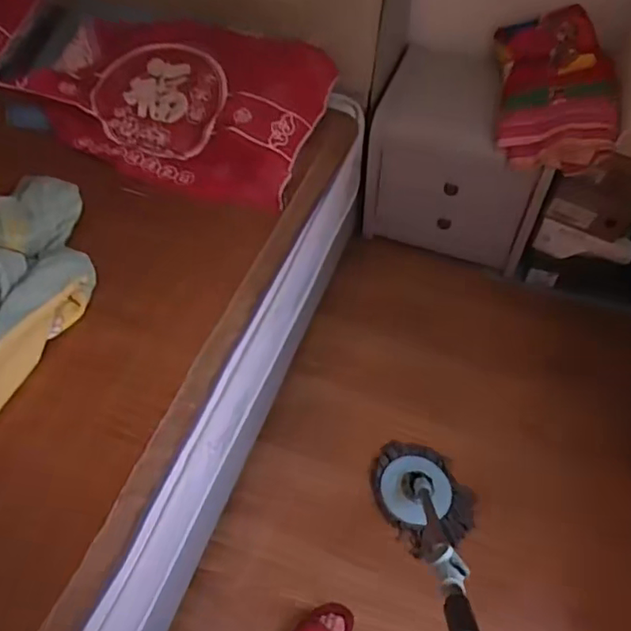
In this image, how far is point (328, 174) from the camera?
1261mm

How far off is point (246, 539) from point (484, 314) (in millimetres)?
853

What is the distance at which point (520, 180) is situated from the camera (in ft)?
4.590

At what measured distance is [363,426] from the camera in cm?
155.0

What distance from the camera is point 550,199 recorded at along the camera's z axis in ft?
4.677

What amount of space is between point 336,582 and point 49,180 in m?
0.973

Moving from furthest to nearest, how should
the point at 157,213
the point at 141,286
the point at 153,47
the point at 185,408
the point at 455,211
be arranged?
the point at 455,211 → the point at 153,47 → the point at 157,213 → the point at 141,286 → the point at 185,408

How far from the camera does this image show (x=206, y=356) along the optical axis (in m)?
0.984

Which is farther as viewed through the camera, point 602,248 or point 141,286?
point 602,248

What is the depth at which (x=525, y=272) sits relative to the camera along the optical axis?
5.182ft

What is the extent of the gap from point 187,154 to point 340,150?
33.8 cm

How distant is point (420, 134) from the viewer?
56.91 inches

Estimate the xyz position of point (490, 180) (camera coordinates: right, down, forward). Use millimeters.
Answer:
(436, -335, 1455)

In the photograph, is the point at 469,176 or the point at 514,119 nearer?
the point at 514,119

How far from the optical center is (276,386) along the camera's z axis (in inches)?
54.78

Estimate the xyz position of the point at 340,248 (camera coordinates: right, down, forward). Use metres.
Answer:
(0.069, -0.180, 1.592)

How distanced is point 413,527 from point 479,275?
719 mm

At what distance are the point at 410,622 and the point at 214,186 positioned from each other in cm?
96.4

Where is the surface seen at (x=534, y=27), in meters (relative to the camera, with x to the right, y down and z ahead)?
(0.535, -0.703, 1.426)

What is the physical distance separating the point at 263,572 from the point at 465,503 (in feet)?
1.503

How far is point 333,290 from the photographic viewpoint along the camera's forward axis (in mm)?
1516

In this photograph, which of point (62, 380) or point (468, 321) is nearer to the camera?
point (62, 380)

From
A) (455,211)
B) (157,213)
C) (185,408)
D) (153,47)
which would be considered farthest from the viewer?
(455,211)
